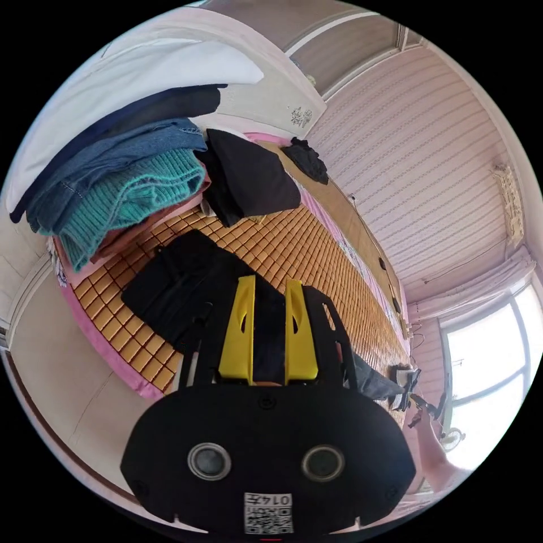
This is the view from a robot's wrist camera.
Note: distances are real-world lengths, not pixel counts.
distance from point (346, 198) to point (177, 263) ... 1.811 m
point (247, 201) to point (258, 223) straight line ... 0.177 m
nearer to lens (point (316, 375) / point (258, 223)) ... point (316, 375)
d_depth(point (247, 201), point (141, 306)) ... 0.099 m
